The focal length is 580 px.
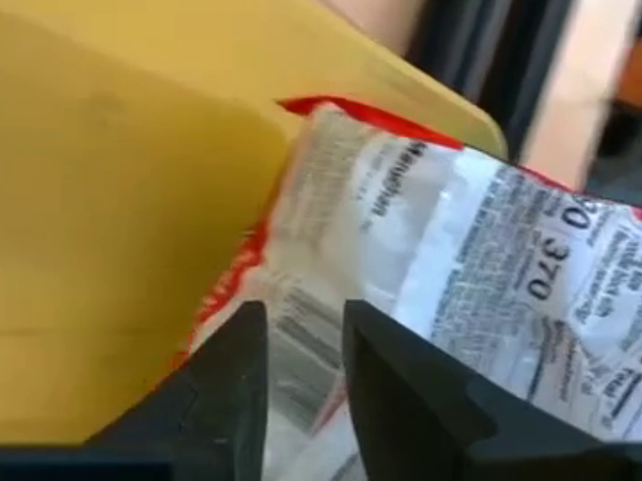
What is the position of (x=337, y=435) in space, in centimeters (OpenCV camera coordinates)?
(0.3, 4.2, 12.7)

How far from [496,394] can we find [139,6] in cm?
12.8

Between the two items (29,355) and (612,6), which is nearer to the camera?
(29,355)

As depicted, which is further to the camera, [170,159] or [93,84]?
[170,159]

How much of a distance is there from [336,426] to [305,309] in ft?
0.086

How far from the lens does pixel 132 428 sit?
5.9cm

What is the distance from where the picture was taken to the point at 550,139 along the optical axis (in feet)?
1.005

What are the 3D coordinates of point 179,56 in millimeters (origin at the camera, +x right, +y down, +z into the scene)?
(-40, -52, 157)

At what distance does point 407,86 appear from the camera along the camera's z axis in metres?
0.216

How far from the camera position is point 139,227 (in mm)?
160

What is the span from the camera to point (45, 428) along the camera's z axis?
15.3cm

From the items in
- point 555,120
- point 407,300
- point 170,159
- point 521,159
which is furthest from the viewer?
point 555,120

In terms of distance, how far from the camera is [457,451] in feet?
0.212

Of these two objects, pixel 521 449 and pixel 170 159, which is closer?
pixel 521 449

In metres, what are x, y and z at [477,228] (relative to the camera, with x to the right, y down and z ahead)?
(0.034, -0.003, 0.132)

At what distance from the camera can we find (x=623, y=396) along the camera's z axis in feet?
0.434

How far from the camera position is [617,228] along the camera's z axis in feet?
0.443

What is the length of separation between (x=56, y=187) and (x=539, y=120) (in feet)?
0.772

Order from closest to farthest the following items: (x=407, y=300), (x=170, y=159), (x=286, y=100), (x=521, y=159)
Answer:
1. (x=407, y=300)
2. (x=170, y=159)
3. (x=286, y=100)
4. (x=521, y=159)

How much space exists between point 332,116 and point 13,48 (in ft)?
0.254

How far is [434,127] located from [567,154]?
0.136m

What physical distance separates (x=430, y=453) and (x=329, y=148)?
82 millimetres

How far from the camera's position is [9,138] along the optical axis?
5.12 inches
